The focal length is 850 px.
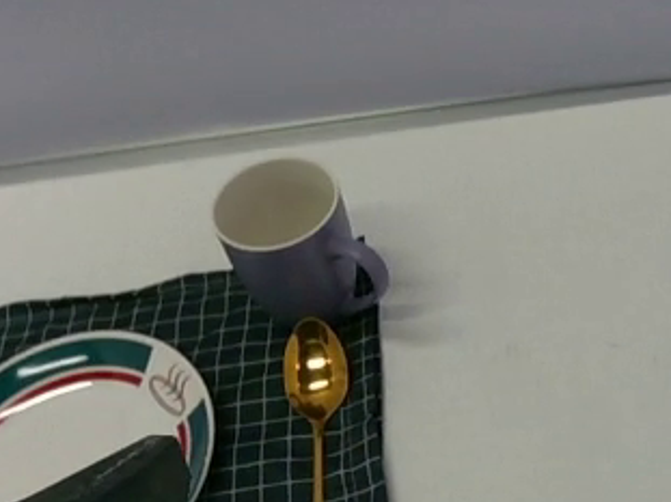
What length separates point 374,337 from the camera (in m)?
0.57

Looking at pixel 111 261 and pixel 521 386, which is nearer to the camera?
pixel 521 386

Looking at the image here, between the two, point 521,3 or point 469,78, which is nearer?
point 521,3

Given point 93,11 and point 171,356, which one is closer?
point 171,356

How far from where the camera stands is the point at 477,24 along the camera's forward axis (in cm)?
68.9

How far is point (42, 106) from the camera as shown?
0.77 metres

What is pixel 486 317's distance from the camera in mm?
565

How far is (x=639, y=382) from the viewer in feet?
1.66

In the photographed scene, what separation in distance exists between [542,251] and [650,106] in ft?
0.58

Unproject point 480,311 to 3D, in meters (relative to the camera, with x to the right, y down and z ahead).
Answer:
(0.099, 0.041, 0.571)

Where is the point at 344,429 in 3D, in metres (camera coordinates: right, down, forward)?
(0.006, 0.113, 0.529)

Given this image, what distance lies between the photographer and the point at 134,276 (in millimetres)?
665

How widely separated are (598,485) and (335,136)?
382 mm

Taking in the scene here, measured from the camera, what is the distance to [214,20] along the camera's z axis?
69.5 cm

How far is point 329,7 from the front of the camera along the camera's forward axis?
682mm

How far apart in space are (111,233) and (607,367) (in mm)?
403

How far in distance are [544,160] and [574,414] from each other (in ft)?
0.76

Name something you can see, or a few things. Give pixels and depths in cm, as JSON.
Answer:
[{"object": "spoon", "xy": [313, 468], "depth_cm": 51.4}, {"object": "mug", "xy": [292, 238], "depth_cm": 53.9}]
